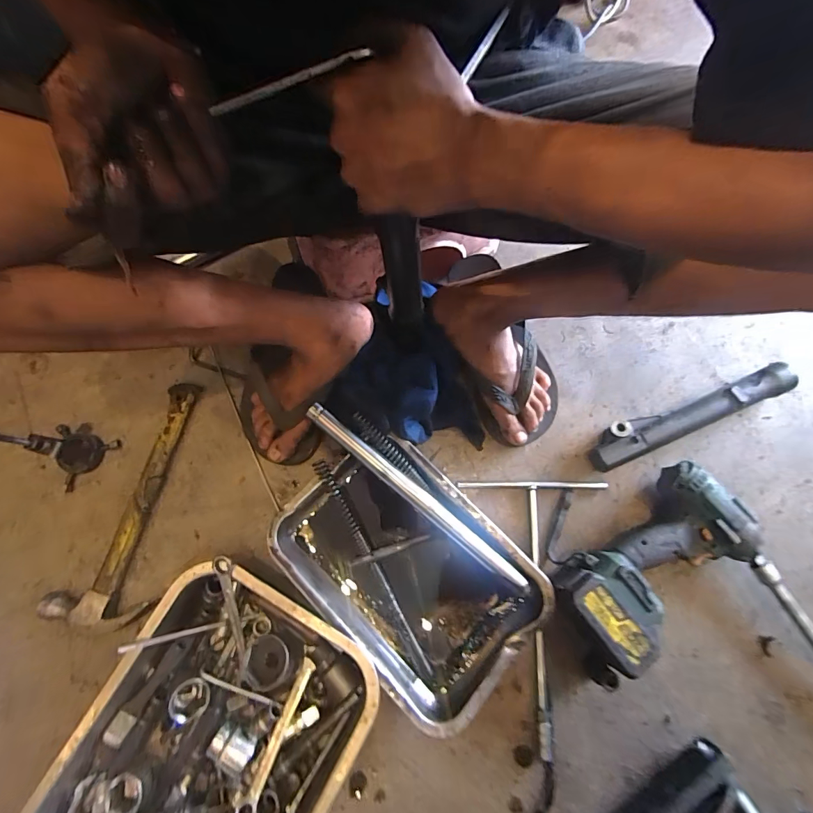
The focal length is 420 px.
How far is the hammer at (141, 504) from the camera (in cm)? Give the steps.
Edge pixels: (202, 387), (60, 619)
Physical size across the line of sight ≈ 35.7 cm
Size in the image = √((202 - 60)² + (619 - 387)²) = 272 px
Distance from the camera = focal length · physical size / size in the image = 420 · 35.7 / 272 = 55.1 cm
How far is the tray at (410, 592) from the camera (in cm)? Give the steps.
Edge pixels: (308, 486), (501, 679)
Physical size across the line of sight ≈ 33.2 cm
Size in the image = √((501 - 308)² + (679 - 486)²) = 273 px
Distance from the camera = focal length · physical size / size in the image = 420 · 33.2 / 273 = 51.1 cm
